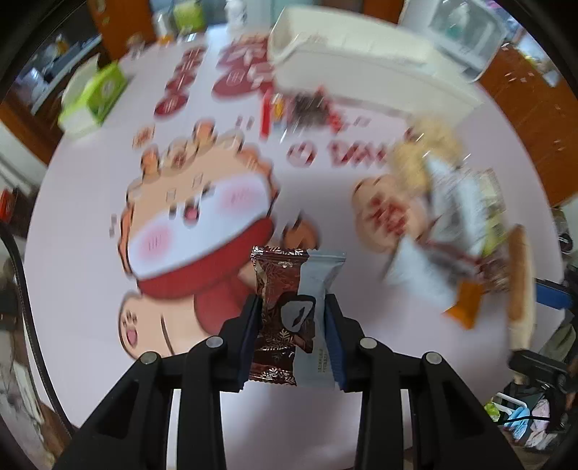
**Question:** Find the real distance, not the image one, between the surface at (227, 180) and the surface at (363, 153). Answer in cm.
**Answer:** 16.0 centimeters

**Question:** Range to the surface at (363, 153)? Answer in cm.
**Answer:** 23.9 centimeters

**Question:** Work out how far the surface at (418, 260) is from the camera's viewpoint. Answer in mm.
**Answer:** 196 millimeters

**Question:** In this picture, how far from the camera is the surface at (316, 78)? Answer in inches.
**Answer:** 8.9 inches

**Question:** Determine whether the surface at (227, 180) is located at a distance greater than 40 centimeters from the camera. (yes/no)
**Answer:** No

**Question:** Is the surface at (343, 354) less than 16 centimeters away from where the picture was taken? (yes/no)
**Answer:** Yes

